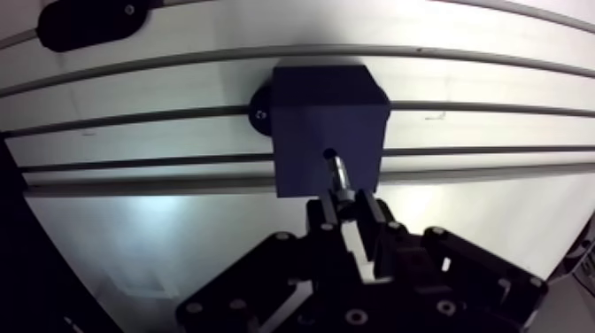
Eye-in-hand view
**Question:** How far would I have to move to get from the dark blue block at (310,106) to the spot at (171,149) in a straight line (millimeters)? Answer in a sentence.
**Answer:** A string stretched from the dark blue block at (310,106) to the spot at (171,149) would measure 158 millimeters.

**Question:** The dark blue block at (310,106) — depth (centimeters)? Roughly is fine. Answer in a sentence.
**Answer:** Along the camera's viewing axis, the dark blue block at (310,106) is 21 centimeters out.

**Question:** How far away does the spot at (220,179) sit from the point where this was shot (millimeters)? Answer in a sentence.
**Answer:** From where the picture was taken, the spot at (220,179) is about 329 millimeters away.

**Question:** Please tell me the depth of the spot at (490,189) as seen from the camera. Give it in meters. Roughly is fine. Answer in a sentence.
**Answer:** The spot at (490,189) is at a depth of 0.33 meters.

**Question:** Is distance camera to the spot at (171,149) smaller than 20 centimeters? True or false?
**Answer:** false

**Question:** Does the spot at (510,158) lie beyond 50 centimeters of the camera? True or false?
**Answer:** false

